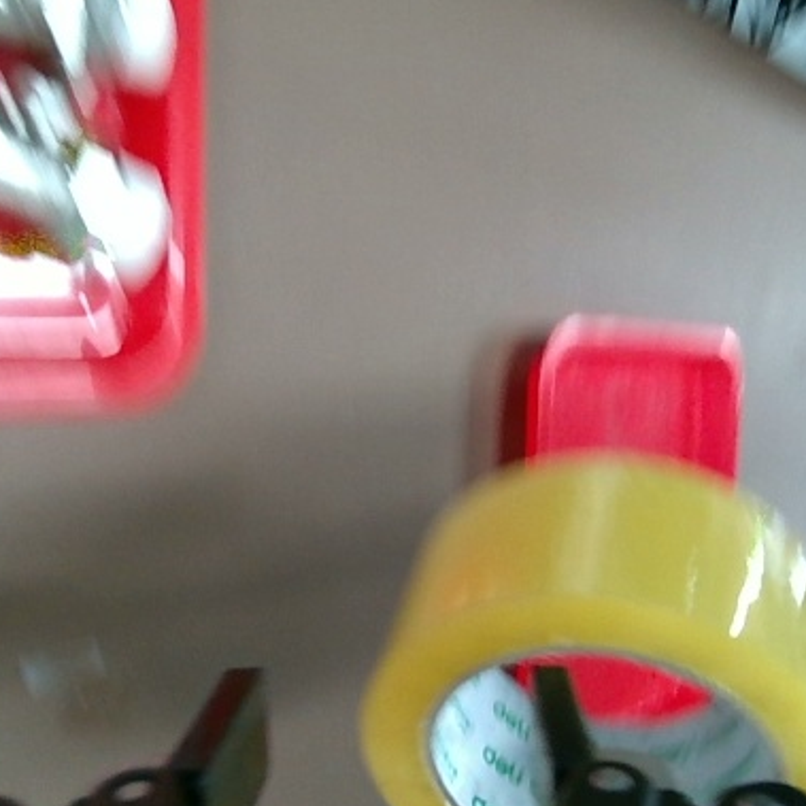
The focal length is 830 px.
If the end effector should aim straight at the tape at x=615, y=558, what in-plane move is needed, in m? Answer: right by 0.041 m, then up by 0.033 m
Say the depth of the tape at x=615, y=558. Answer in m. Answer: 0.153 m
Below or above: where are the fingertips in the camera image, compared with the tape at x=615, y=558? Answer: below
